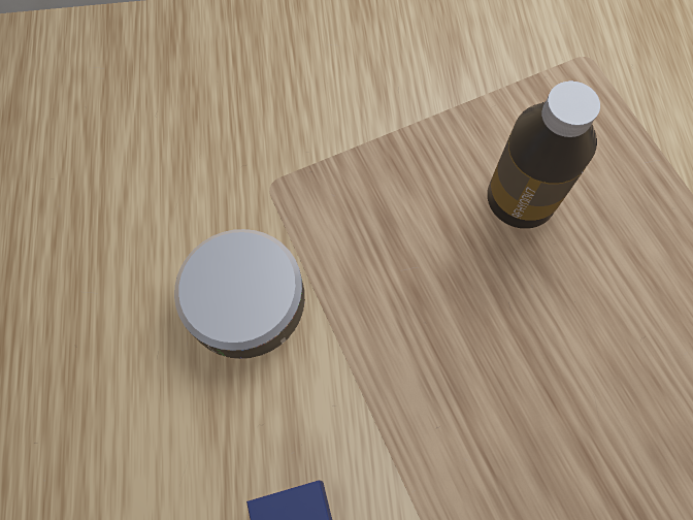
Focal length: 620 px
- I need to know if the bottle seen at (x=545, y=156) is closer than 85 cm to the camera. (Y/N)
= Y
- I need to know if the can seen at (x=240, y=293) is closer than 20 cm to the camera. (Y/N)
= N
- I need to know if point (x=176, y=482) is closer than 20 cm to the camera. (Y/N)
= N
- I need to know if point (x=265, y=97) is closer than 40 cm to the camera. (Y/N)
= N
- I need to know if point (x=534, y=475) is closer than 20 cm to the camera. (Y/N)
= N
- I need to know if point (x=632, y=30) is closer than 100 cm to the camera. (Y/N)
= Y
- how far apart the can seen at (x=240, y=293) and the bottle seen at (x=545, y=156)
In centimeters, please.
= 21.2
